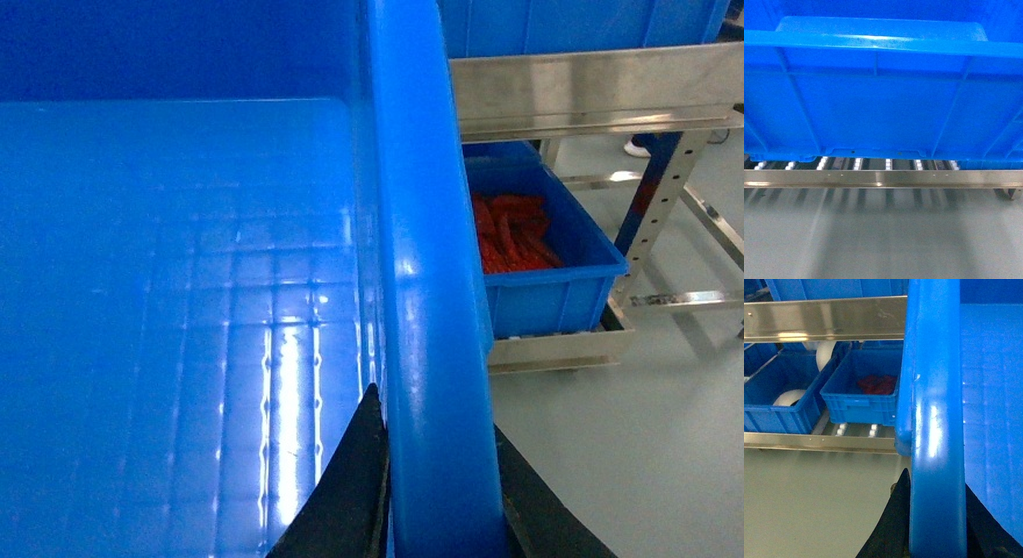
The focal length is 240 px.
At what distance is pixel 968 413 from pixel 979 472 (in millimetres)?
59

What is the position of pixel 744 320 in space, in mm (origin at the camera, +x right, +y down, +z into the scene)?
(-349, -248, 629)

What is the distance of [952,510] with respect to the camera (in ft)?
0.203

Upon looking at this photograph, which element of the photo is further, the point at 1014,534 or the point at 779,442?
the point at 779,442

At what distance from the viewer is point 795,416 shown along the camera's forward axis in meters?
0.993

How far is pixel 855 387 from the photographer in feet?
4.253

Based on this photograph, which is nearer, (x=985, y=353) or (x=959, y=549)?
(x=959, y=549)

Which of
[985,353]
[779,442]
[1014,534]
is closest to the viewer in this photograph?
[1014,534]

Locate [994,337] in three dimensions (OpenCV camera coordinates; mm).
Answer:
(126, -92, 259)

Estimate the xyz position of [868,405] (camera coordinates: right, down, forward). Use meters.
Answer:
(-0.060, -0.054, 0.992)

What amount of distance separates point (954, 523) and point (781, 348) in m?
1.587

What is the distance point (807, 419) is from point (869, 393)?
334mm

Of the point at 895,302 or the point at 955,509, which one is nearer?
the point at 955,509

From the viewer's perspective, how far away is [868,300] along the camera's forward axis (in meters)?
0.528

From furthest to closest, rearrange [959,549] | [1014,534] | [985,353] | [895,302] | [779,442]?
[779,442] > [895,302] > [985,353] > [1014,534] > [959,549]

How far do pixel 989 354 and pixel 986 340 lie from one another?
0.018m

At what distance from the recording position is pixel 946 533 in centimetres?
6.0

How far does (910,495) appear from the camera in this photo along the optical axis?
7.8 centimetres

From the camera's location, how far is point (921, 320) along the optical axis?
0.085 metres

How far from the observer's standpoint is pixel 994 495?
19.9 centimetres

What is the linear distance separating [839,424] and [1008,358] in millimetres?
935

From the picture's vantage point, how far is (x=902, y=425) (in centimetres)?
9.0

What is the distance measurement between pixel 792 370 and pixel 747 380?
0.875 ft
